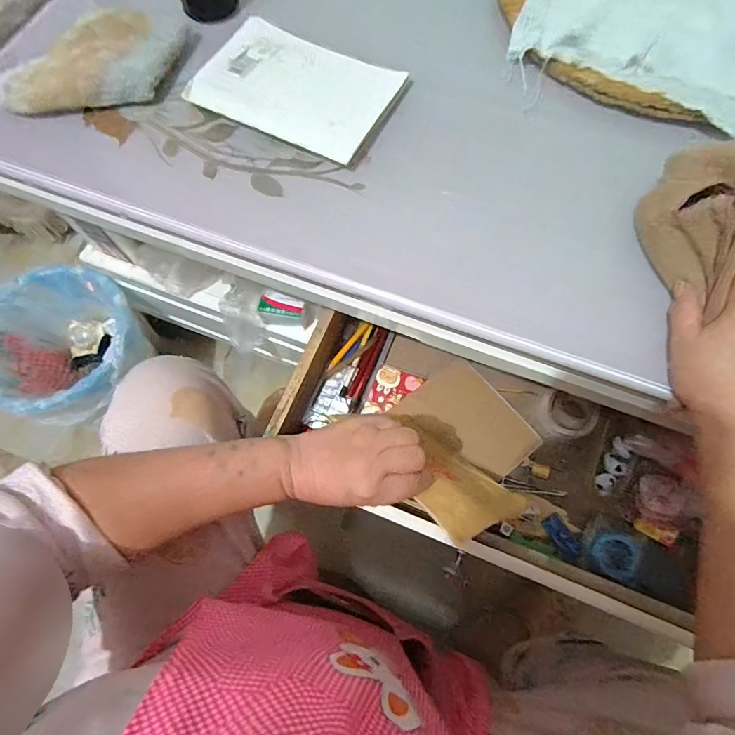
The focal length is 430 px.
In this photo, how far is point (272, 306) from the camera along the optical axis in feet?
1.981

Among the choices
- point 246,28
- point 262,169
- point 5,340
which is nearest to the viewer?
point 262,169

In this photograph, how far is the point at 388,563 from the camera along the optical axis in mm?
765

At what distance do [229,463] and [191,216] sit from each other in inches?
12.34

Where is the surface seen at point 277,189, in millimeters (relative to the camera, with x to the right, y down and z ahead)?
(-89, -176, 432)

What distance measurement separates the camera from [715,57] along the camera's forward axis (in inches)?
16.71

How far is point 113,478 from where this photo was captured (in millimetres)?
302

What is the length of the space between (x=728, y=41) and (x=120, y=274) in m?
0.821

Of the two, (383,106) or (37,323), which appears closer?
(383,106)

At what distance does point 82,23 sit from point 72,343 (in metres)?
0.504

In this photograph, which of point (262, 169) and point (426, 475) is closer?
point (426, 475)

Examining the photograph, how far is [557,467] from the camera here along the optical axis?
20.32 inches

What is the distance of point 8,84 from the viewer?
46.4 centimetres

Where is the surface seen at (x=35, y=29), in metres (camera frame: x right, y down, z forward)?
(-0.365, -0.371, 0.481)

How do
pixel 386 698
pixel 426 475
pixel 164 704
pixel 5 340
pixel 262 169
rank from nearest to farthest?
1. pixel 164 704
2. pixel 386 698
3. pixel 426 475
4. pixel 262 169
5. pixel 5 340

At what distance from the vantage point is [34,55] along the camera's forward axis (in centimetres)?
47.6

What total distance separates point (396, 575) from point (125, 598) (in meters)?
0.491

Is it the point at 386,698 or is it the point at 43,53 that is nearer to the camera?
the point at 386,698

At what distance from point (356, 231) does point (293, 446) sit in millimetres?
319

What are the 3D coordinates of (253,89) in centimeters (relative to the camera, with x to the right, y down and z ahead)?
(-12.0, -29.2, 45.9)

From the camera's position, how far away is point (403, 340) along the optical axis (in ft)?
1.870

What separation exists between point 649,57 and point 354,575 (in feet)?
2.639

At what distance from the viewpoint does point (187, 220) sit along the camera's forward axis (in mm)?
501
